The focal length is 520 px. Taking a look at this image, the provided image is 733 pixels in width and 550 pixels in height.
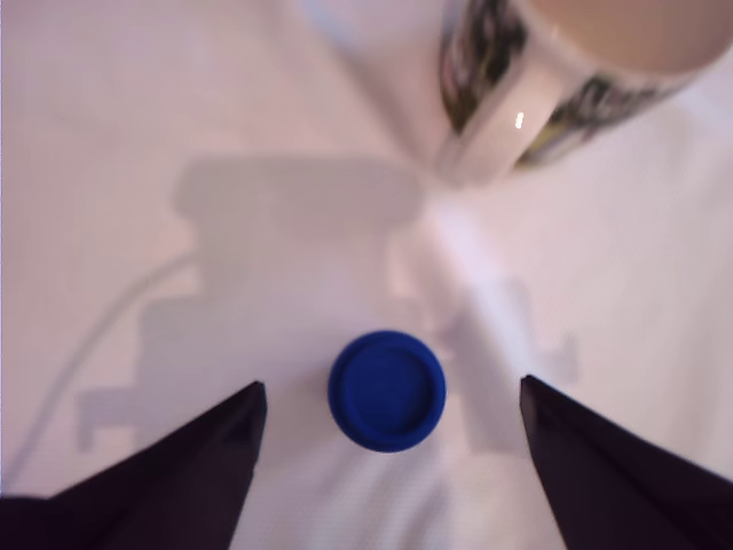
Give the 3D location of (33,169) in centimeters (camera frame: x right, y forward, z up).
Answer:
(-13.7, 21.2, 4.3)

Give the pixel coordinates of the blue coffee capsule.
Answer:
(386, 391)

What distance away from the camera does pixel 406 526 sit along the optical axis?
0.665ft

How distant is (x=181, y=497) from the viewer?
89 millimetres

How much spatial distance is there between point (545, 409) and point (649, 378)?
6.03 inches

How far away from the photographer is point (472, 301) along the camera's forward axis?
0.232 meters

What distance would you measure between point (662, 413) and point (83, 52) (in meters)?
0.302

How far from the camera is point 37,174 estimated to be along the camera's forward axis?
21.2 cm

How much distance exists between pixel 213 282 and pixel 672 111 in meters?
0.247

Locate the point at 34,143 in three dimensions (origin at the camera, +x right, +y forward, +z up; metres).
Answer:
(-0.138, 0.215, 0.053)

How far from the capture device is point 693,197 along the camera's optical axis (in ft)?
0.870

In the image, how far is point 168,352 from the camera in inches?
8.09

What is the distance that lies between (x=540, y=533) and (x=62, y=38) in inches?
11.50

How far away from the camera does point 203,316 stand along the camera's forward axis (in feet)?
0.692

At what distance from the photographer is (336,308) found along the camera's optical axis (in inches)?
8.71
